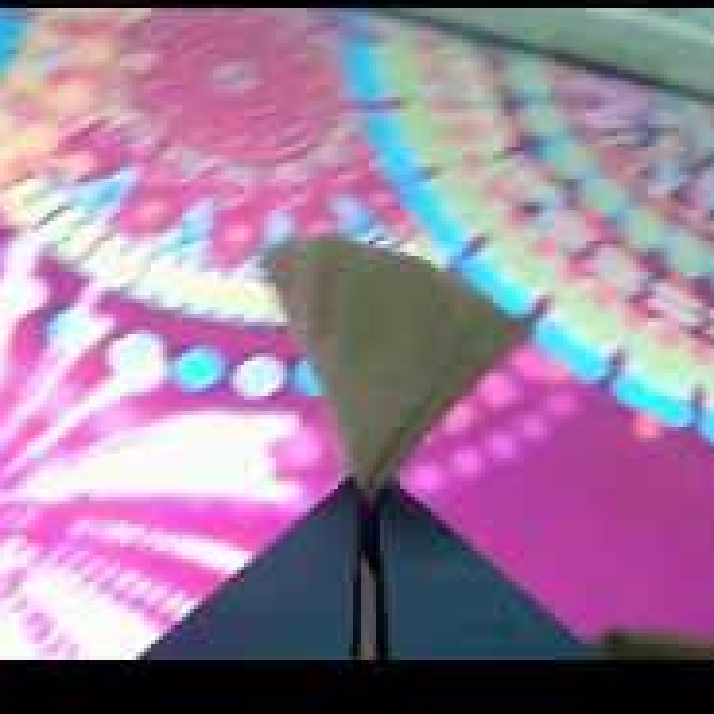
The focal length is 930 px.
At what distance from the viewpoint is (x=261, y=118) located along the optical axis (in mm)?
601

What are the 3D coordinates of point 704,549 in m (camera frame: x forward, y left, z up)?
(0.534, -0.197, -0.109)

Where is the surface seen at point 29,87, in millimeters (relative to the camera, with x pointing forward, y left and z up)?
(570, 202, 167)

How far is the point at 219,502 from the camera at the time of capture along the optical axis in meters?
0.484

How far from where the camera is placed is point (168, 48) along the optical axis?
613mm

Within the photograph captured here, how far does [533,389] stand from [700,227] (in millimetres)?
192

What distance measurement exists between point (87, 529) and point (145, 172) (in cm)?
22.1

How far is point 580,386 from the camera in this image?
56.3 centimetres

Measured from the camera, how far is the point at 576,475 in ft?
1.759

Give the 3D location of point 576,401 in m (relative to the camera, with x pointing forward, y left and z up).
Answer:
(0.558, -0.130, -0.027)

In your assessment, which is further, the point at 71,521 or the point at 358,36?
the point at 358,36

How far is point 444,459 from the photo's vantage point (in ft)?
1.714

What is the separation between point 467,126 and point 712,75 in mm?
216

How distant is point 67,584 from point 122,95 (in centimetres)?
30.6

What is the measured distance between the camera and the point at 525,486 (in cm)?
52.6

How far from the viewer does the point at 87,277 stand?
522mm

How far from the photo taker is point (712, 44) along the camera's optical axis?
706 millimetres

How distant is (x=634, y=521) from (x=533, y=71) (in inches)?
13.35

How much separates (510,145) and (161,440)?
1.048 ft
